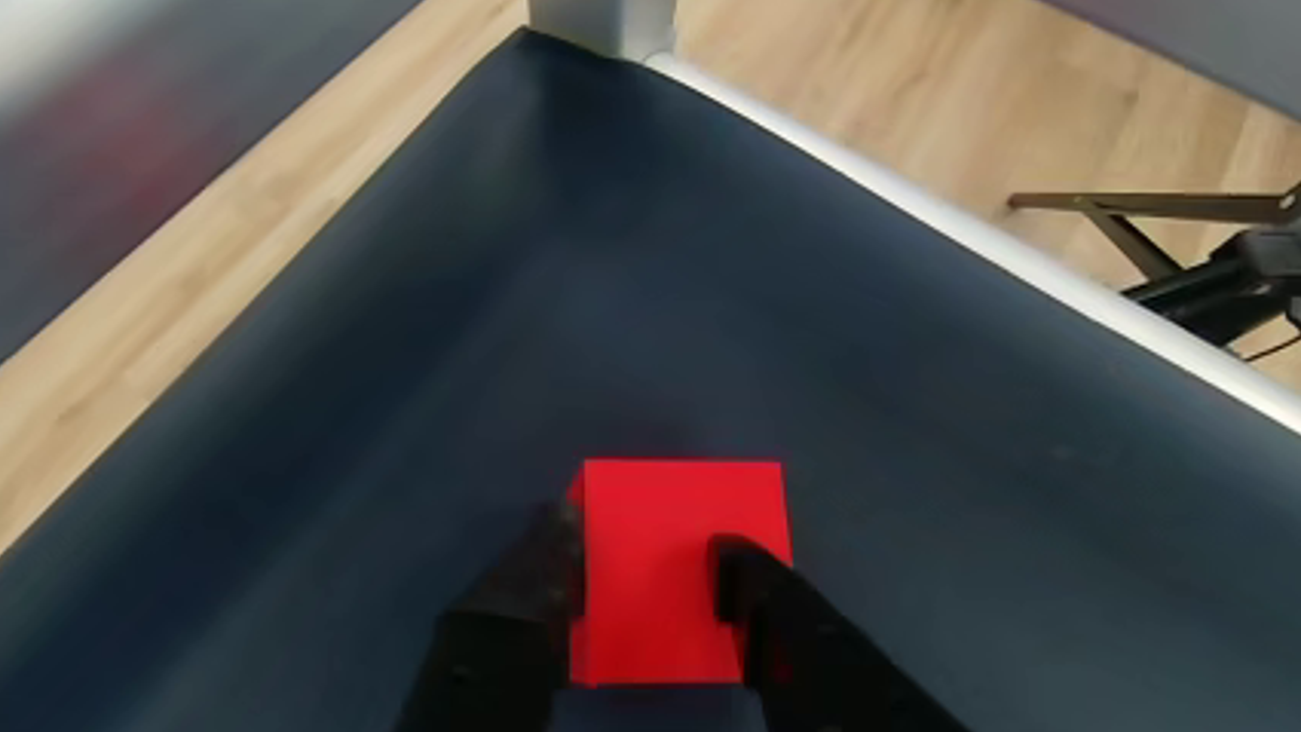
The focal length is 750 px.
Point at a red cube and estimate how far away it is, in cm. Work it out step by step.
Location: (681, 562)
Edges: (679, 686), (683, 459)
Size in the image = √((683 − 679)² + (686 − 459)²) = 227 px
True size ≈ 3.2 cm
Depth = focal length × true size ÷ size in the image = 750 × 3.2 ÷ 227 = 10.6 cm
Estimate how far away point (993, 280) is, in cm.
15.2
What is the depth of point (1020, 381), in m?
0.144
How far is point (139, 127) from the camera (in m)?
0.077
